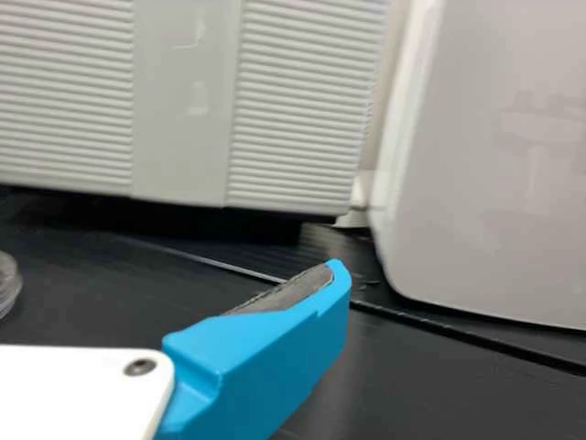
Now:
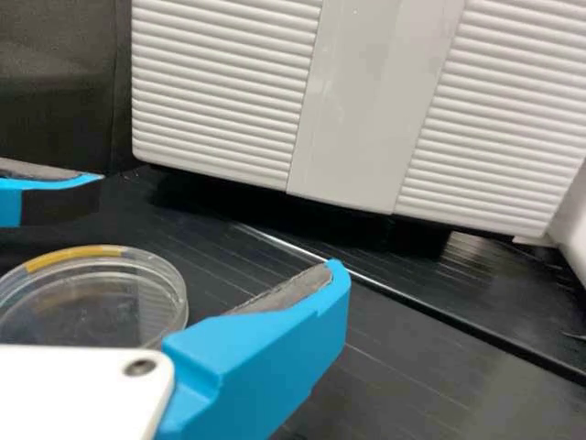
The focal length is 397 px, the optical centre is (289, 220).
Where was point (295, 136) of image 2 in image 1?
[129, 146]
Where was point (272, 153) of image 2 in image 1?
[112, 163]
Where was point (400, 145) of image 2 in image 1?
[218, 145]
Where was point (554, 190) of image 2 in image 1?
[346, 168]
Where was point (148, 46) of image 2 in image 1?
out of view
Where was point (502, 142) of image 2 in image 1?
[296, 135]
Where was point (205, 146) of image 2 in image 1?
[51, 163]
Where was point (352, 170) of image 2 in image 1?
[185, 170]
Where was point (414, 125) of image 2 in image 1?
[225, 127]
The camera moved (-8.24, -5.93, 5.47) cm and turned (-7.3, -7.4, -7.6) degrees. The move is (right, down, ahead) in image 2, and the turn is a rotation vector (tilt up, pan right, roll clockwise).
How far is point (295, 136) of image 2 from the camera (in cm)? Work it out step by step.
Same point in image 1: (129, 146)
Lens distortion: small
Corrected for the turn = (129, 146) rotated by (7.3, 7.4, 7.6) degrees = (196, 79)
Disparity in x = 196 − 295 = -99 px
Pixels from centre = 196 − 289 = -93 px
Depth = (focal length × move right − pixels from centre × move ahead) ÷ disparity = (397 × (-8.24) − (-93) × 5.47) ÷ (-99) = (-3271.28 − (-508.71)) ÷ (-99) = -2762.57 ÷ (-99) = 27.9 cm
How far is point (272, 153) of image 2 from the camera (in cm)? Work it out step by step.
Same point in image 1: (112, 163)
Lens distortion: small
Corrected for the turn = (112, 163) rotated by (7.3, 7.4, 7.6) degrees = (178, 95)
Disparity in x = 178 − 272 = -94 px
Pixels from centre = 178 − 289 = -111 px
Depth = (focal length × move right − pixels from centre × move ahead) ÷ disparity = (397 × (-8.24) − (-111) × 5.47) ÷ (-94) = (-3271.28 − (-607.17)) ÷ (-94) = -2664.11 ÷ (-94) = 28.3 cm
